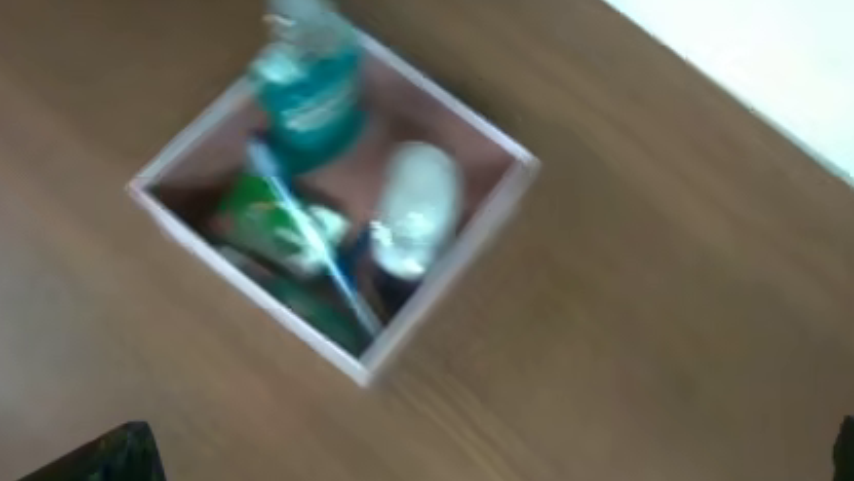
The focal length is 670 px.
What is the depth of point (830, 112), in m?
0.593
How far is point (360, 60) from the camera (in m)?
0.497
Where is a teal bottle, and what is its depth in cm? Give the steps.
Pixel: (308, 62)
Opposite edges: (258, 83), (358, 76)
Apparent size = sqrt((358 - 258)^2 + (83 - 76)^2) = 100 px
Actual size: about 7.2 cm
Depth = focal length * actual size / apparent size = 670 * 7.2 / 100 = 48.2 cm
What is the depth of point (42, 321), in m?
0.474
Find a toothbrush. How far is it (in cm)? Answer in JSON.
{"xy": [263, 159], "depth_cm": 49.9}
